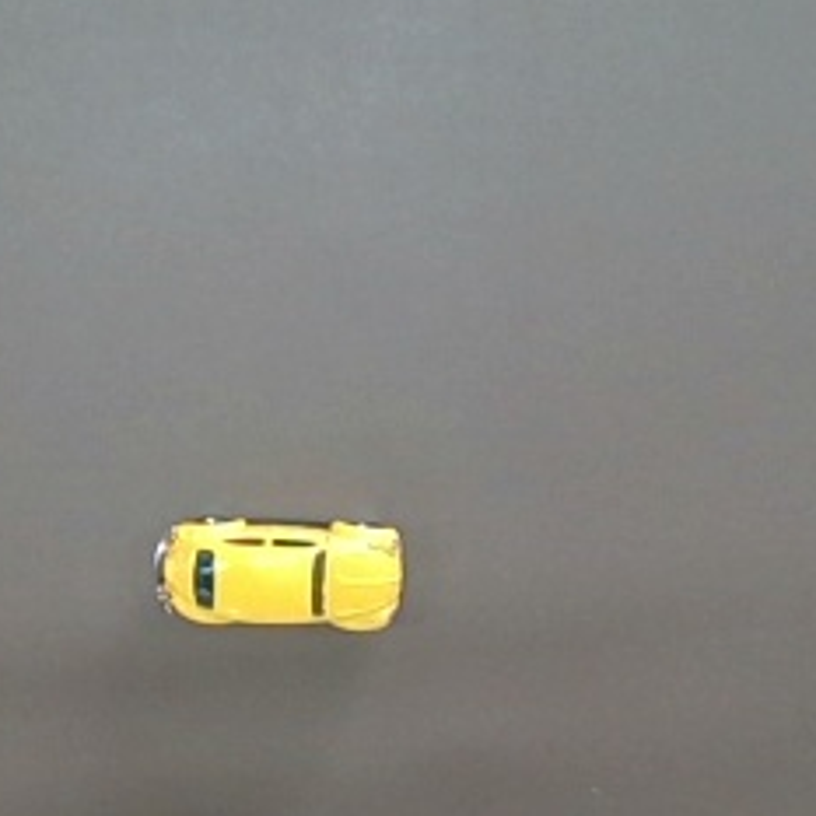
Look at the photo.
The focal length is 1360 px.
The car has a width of 45mm.
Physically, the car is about 109mm in length.
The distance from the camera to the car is 592mm.
